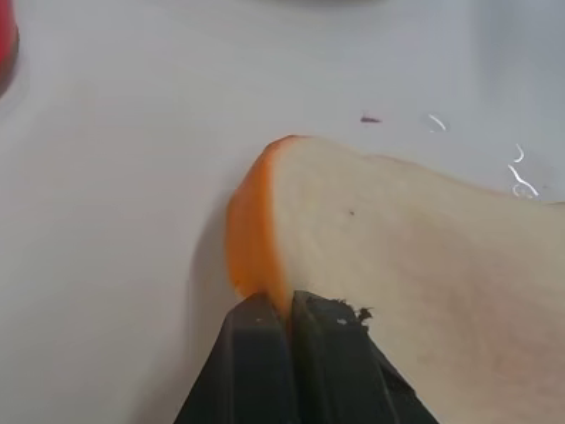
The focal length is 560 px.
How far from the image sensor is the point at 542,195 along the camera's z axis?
0.640 feet

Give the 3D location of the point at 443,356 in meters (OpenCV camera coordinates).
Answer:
(0.033, 0.030, 0.117)

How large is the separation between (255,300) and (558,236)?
0.339 feet

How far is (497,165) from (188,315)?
0.13m

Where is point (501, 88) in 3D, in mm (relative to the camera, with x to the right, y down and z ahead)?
(85, -47, 232)

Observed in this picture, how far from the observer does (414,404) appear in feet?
0.23

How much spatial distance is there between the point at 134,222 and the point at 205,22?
0.10 m

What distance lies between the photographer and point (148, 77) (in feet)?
0.57

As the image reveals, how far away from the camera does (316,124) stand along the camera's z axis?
0.600ft

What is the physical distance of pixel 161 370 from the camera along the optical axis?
114mm

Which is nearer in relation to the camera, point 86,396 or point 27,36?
point 86,396

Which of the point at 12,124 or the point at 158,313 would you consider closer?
the point at 158,313

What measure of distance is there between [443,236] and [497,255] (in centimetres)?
1.5

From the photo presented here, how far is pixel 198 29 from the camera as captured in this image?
0.20m

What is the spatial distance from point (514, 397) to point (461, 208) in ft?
0.17

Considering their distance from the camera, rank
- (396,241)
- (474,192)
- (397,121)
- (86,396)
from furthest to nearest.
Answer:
(397,121) > (474,192) > (396,241) > (86,396)

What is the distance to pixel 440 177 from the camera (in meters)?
0.16

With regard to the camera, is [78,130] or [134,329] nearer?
[134,329]

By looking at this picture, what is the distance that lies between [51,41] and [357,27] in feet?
0.38

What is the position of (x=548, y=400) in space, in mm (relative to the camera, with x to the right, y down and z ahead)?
(56, 40, 120)

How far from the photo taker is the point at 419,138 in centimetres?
19.5

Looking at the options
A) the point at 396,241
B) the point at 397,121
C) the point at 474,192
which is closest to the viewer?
the point at 396,241

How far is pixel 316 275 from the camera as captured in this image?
0.370ft
